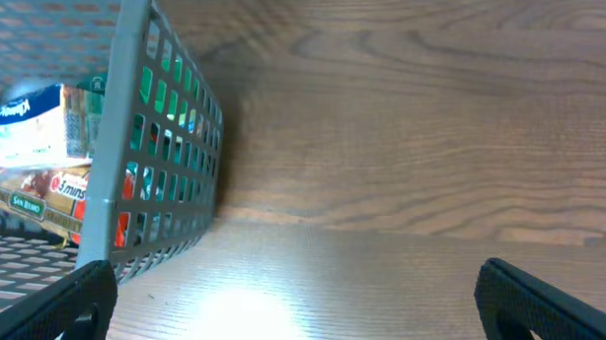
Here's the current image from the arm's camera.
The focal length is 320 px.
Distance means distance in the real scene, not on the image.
The point at (98, 138) lies at a distance from the point at (473, 180) of about 417 millimetres.
Of the point at (515, 320) and the point at (554, 43), nearest the camera position is the point at (515, 320).
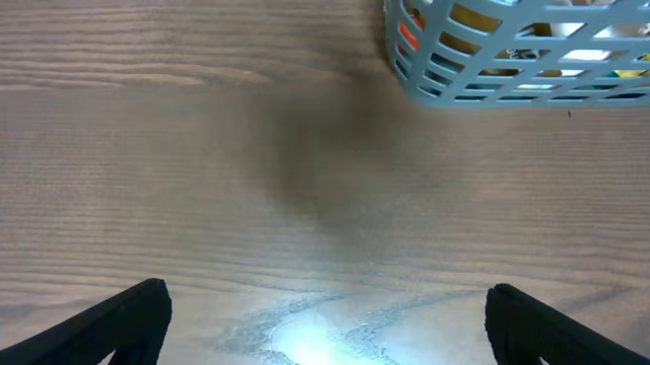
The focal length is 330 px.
The point at (490, 213) lies at a distance from the point at (309, 318) of about 174 millimetres.
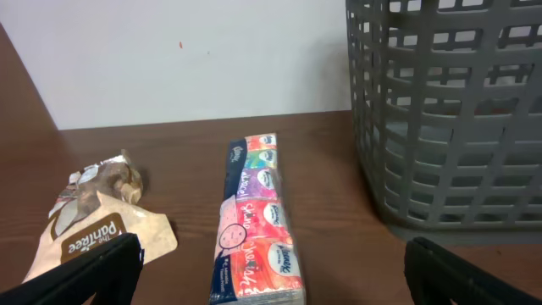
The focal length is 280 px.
The point at (19, 65) lies at a distance from the point at (257, 52) of about 539 millimetres.
